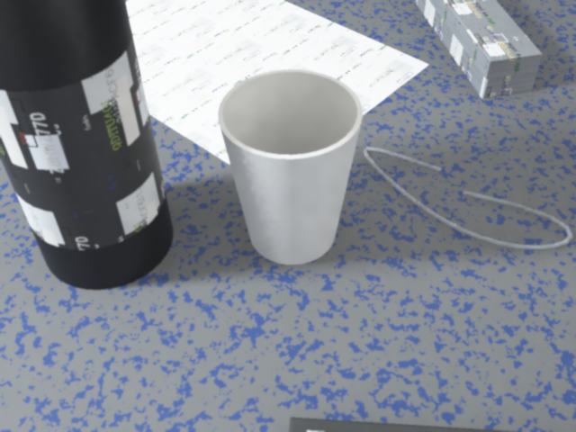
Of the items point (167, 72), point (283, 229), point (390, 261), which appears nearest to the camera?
point (283, 229)

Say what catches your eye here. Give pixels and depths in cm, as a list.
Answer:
- cup [291, 185]: 38.2 cm

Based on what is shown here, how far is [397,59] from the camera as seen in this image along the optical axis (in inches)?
24.03

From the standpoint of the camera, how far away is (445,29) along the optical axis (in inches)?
24.23

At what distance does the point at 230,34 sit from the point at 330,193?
302 mm

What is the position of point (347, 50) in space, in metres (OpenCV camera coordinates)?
(0.055, -0.152, 0.622)

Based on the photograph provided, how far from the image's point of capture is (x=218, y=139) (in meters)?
0.537

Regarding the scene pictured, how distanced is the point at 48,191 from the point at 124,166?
4.3cm

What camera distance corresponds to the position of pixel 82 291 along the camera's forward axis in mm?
436

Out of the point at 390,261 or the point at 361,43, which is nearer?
the point at 390,261

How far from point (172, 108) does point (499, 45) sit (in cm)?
27.5

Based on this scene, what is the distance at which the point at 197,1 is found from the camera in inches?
27.15

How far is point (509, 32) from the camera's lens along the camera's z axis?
569 mm

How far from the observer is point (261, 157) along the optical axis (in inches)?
14.45

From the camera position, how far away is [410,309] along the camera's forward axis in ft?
1.382

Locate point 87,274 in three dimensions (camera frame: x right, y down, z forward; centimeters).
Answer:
(-12.5, 3.6, 42.4)

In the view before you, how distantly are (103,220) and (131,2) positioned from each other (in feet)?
1.227

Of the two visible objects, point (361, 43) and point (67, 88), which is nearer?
point (67, 88)
